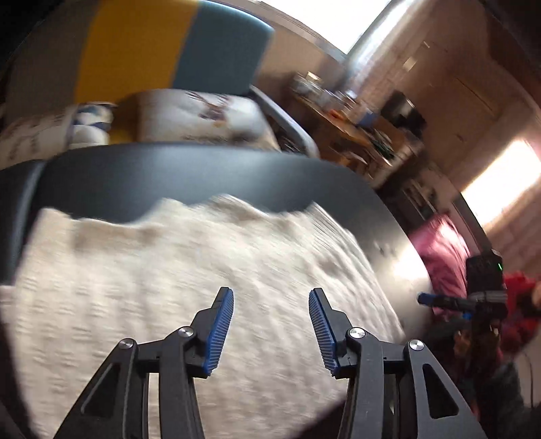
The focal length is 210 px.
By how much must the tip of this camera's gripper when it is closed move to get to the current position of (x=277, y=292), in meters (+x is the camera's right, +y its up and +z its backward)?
(0.008, -0.025, -0.086)

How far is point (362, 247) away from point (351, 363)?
35.4 centimetres

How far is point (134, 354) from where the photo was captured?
0.189 feet

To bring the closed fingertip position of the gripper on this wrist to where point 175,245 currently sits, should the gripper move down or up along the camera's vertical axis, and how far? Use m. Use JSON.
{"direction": "up", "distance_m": 0.026}

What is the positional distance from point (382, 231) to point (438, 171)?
2.383 m

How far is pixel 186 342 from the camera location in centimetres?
6.8

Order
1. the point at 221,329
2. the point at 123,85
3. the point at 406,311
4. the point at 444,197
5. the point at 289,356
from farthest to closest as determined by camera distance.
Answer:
the point at 444,197 > the point at 123,85 > the point at 406,311 > the point at 289,356 > the point at 221,329

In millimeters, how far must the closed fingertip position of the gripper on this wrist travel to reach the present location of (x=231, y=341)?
75

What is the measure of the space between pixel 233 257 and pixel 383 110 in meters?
2.327

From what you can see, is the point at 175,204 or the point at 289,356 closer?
the point at 289,356

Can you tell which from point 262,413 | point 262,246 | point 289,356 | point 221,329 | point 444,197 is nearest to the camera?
point 221,329

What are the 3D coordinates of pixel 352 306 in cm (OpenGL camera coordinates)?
(10.8, -9.1, -24.7)

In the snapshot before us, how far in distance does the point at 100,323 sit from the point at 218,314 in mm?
120

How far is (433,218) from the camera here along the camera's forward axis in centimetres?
169.4

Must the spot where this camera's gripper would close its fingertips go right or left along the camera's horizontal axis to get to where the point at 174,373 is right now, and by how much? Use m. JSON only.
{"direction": "left", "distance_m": 0.031}

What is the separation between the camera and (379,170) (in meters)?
1.697

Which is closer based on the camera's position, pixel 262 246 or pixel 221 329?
pixel 221 329

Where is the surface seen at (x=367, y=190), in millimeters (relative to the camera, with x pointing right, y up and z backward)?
(309, 147, -605)

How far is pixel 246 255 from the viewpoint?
0.715ft

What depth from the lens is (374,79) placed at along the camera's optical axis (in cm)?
100.8

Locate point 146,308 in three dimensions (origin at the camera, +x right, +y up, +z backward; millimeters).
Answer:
(-102, -59, -144)

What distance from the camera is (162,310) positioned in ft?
0.489

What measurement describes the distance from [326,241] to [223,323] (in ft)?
0.754

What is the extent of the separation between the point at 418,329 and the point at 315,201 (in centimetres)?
35.5

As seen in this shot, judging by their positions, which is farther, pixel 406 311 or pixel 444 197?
pixel 444 197

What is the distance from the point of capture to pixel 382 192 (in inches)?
93.67

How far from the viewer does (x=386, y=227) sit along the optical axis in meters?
0.509
